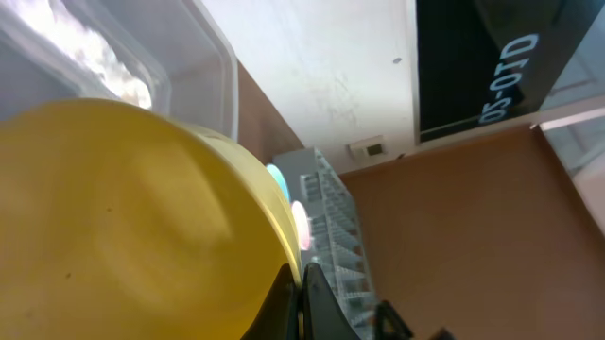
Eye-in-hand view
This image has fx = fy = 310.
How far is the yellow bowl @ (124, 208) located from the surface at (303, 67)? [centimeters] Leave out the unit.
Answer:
65
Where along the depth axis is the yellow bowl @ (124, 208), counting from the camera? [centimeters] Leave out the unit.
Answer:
13
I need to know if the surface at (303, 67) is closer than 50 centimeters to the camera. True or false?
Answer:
false
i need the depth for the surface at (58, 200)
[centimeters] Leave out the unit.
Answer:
11
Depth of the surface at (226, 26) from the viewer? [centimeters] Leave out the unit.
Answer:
59
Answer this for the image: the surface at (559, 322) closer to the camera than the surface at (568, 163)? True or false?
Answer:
true
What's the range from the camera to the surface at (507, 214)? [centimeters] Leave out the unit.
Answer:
103
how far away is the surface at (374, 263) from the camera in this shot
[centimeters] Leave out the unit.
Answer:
106
